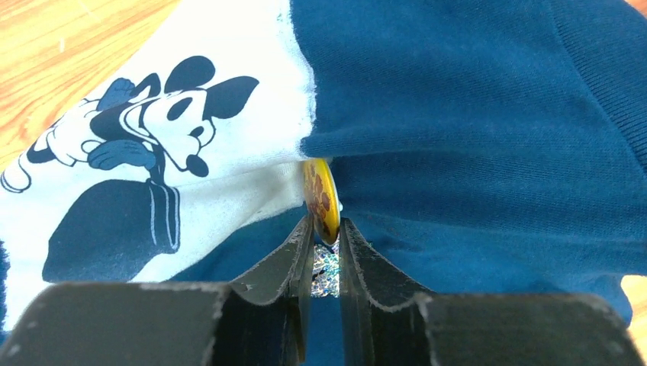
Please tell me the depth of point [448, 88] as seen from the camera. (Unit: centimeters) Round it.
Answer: I'd say 14 cm.
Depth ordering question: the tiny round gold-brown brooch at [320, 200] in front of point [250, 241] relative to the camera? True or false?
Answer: True.
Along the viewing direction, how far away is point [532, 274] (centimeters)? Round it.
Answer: I'd say 17 cm.
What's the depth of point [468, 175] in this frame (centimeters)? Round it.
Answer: It's roughly 14 cm from the lens.
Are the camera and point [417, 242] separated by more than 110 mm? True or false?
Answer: True.
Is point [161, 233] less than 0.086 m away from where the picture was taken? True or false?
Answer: False.
